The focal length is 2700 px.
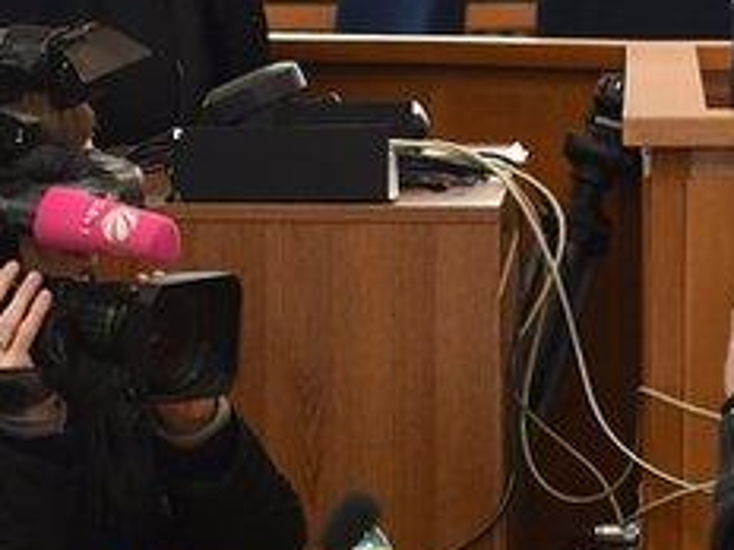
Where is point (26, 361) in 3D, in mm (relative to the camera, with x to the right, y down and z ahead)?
(-274, 70, 2173)

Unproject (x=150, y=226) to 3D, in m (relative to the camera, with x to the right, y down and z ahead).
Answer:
(-0.16, -0.04, 1.94)

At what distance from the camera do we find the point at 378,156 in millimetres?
2650

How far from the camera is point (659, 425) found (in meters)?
2.52

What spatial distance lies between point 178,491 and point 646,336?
0.49 m

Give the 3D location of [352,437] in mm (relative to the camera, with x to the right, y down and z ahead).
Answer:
(-14, 161, 2669)

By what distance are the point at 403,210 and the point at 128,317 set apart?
22.5 inches

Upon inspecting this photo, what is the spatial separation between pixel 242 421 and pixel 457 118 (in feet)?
5.10

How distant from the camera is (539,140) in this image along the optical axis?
3.89m

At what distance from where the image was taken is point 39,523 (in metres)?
2.30

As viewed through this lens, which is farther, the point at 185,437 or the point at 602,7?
the point at 602,7

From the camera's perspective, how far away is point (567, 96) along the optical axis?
3.88 metres

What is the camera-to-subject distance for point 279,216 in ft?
8.70

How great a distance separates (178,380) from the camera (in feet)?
7.37

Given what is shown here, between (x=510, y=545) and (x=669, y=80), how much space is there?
54cm

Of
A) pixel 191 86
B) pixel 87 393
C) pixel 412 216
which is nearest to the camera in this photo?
pixel 87 393

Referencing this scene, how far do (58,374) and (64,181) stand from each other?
16cm

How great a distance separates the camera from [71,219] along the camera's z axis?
6.70ft

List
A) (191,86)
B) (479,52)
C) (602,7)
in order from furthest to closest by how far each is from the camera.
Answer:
1. (602,7)
2. (479,52)
3. (191,86)

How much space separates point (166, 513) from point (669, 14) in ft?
9.57

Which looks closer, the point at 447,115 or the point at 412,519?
the point at 412,519

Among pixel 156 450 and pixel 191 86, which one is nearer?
pixel 156 450

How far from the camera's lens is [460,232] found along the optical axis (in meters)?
2.63
